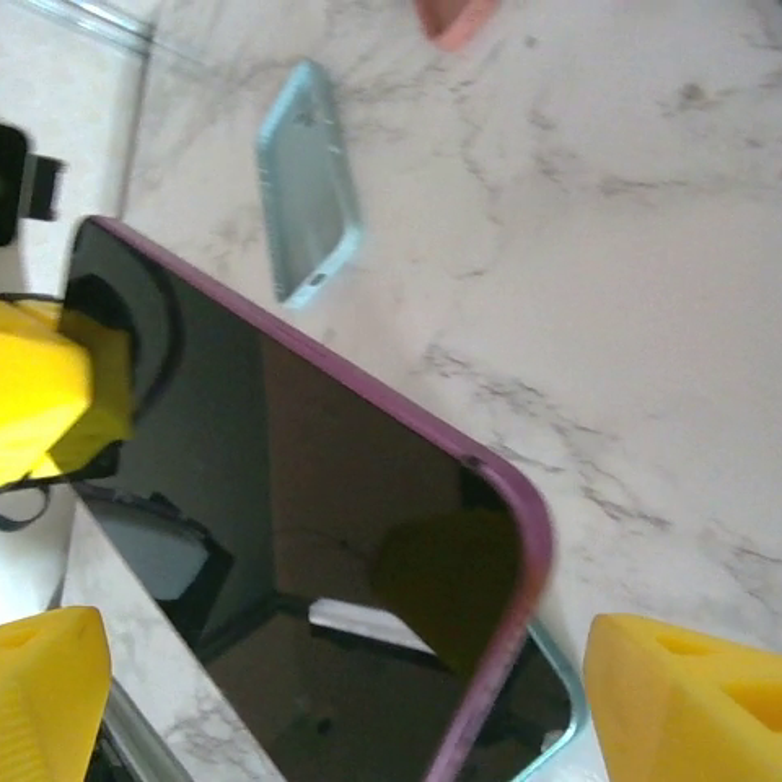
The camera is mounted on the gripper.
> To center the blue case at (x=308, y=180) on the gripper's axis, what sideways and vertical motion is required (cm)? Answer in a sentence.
The end effector points straight at the blue case after shifting 2.5 centimeters left and 2.9 centimeters up.
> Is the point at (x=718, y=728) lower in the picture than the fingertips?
Yes.
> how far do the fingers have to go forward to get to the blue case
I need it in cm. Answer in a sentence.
The blue case lies ahead of the gripper tips, along the gripper axis, by 33.7 centimeters.
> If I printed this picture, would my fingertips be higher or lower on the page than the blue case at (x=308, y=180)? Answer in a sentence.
In the picture, the fingertips appear lower than the blue case at (x=308, y=180).
